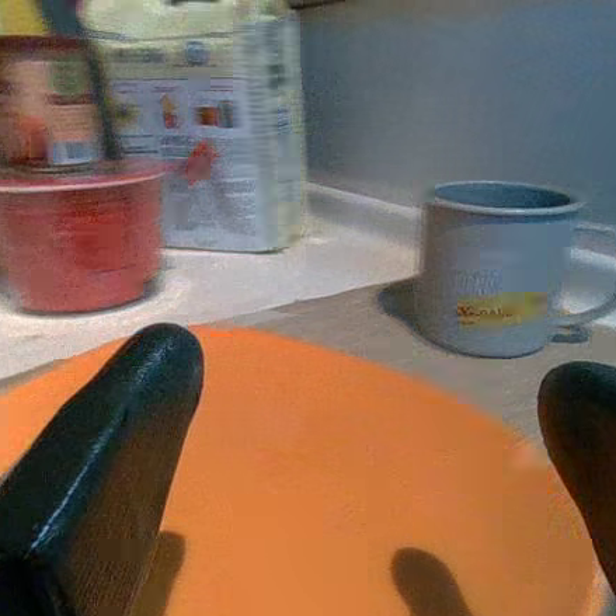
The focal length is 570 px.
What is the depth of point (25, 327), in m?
0.350
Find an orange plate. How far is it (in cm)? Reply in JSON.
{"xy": [445, 553], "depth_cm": 16.5}
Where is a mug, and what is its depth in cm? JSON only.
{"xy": [496, 237], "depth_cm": 27.8}
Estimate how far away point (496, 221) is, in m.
0.274
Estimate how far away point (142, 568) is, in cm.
7.8
